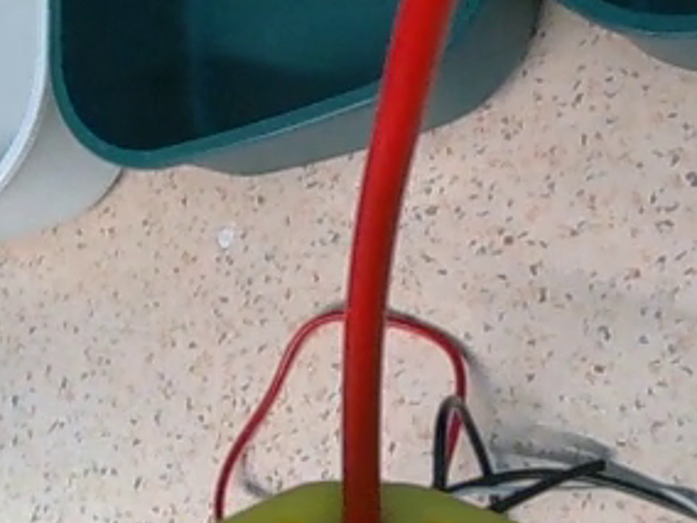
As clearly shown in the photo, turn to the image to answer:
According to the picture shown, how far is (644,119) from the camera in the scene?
0.949 ft

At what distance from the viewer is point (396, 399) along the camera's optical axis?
0.31 m

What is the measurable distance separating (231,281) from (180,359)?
0.04 meters

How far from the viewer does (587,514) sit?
28.0 cm

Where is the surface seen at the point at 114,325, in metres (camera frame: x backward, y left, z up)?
(-0.376, 0.091, -0.024)

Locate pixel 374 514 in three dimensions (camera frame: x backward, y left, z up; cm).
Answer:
(-8.2, -0.2, -2.1)

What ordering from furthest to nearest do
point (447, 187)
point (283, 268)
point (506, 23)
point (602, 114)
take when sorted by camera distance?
1. point (283, 268)
2. point (447, 187)
3. point (602, 114)
4. point (506, 23)

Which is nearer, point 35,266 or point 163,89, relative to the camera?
point 163,89

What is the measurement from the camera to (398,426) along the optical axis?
312mm

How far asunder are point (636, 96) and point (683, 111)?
0.049 feet

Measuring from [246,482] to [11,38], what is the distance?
234 mm

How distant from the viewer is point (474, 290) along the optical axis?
12.09 inches

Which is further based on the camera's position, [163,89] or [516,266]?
[163,89]

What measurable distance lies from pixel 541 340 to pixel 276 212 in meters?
0.11

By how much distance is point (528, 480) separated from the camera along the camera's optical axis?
0.943ft

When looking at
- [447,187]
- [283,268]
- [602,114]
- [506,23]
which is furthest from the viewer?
[283,268]

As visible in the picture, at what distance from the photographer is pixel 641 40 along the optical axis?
24.5cm

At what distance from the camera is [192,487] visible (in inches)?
13.63

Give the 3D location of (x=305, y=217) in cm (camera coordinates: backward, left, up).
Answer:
(-34.2, 1.5, 1.6)

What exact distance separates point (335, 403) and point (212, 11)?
16.2 cm

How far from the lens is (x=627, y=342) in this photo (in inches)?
11.09

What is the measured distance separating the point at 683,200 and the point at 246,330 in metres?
0.16

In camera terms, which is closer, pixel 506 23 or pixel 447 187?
pixel 506 23
